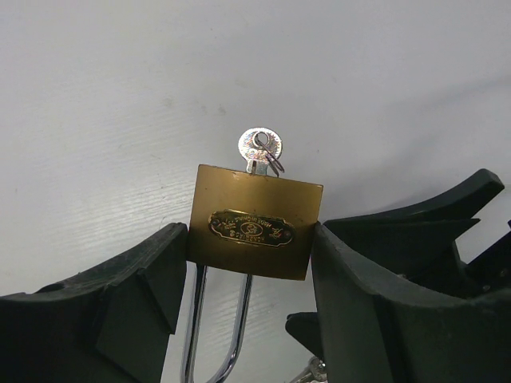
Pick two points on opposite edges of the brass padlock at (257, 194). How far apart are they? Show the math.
Real size ≈ 6.4 cm
Opposite edges: (243, 272), (269, 130)
Size in the image = √((269 − 243)² + (272 − 130)²) = 144 px
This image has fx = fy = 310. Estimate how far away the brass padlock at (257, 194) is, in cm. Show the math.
Distance = focal length × real size ÷ size in the image = 310 × 6.4 ÷ 144 = 13.8 cm
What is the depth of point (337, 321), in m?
0.10
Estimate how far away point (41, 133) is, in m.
0.26
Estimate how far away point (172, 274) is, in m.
0.12
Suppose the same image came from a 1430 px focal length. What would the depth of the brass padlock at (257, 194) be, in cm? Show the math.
Distance = focal length × real size ÷ size in the image = 1430 × 6.4 ÷ 144 = 63.6 cm
